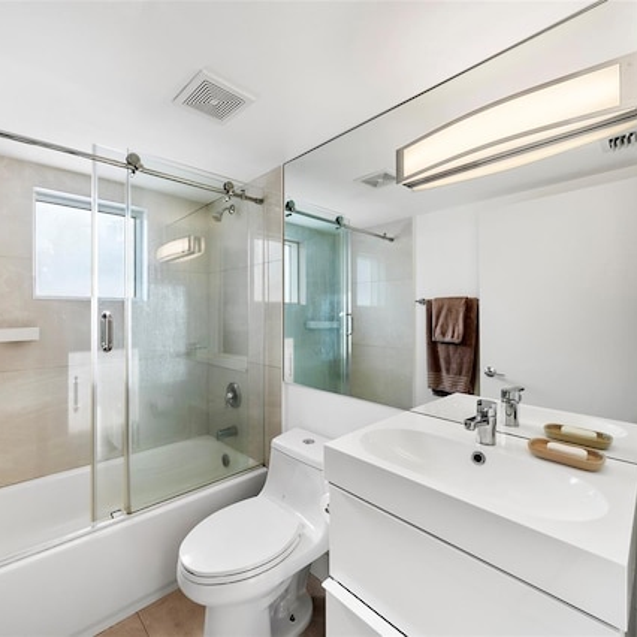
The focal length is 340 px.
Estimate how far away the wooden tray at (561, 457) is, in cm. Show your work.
Edge pixels: (527, 444), (605, 464)
True size ~ 21.3 cm
Size in the image = sqrt((605 - 527)**2 + (464 - 444)**2) = 81 px
Depth = focal length * true size / size in the image = 340 * 21.3 / 81 = 89.4 cm
